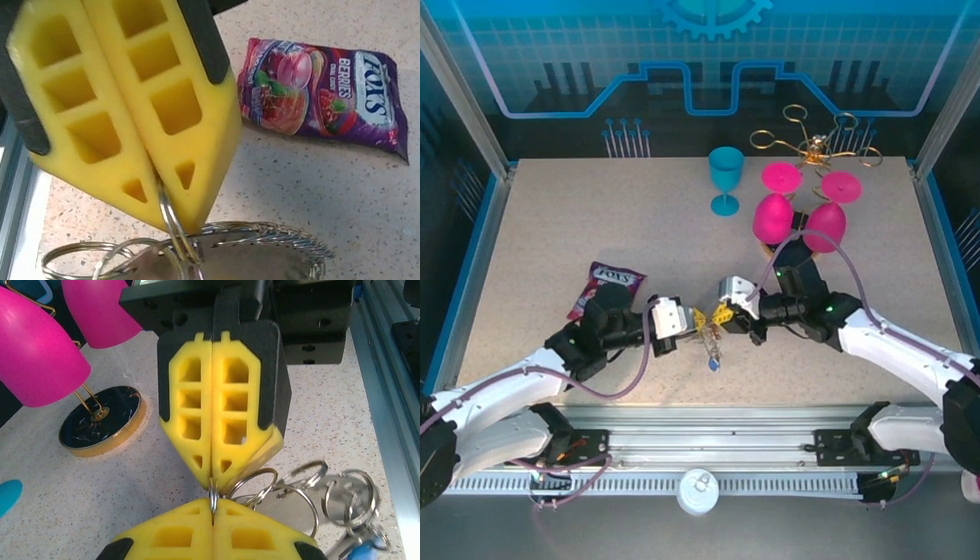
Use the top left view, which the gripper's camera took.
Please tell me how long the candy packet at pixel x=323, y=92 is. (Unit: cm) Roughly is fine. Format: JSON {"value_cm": 16}
